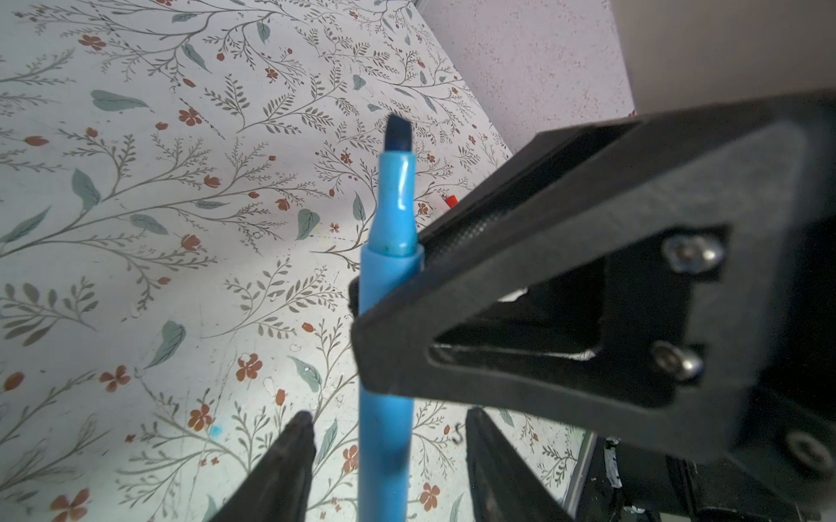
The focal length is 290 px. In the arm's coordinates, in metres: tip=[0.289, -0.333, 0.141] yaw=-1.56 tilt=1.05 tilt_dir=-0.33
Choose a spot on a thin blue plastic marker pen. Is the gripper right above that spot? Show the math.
Thin blue plastic marker pen: pixel (393, 252)
Where the gripper would land: (391, 426)
Gap right in the image ≈ -0.020 m
Gap up in the image ≈ 0.036 m
Image right, in the arm's axes = (cos(yaw), sin(yaw)) = (cos(-1.56), sin(-1.56)) = (0.011, -1.000)
Image up, in the arm's axes = (-sin(yaw), cos(yaw)) = (1.000, 0.011)
Move = gap right * image right + gap up * image up = -0.020 * (0.011, -1.000) + 0.036 * (1.000, 0.011) = (0.036, 0.020) m
Target = tip + move = (0.289, -0.333) + (0.036, 0.020) = (0.325, -0.313) m
Distance to move = sqrt(0.036^2 + 0.020^2) = 0.041 m
Lined up (within 0.02 m)? 0.041 >= 0.02, so no
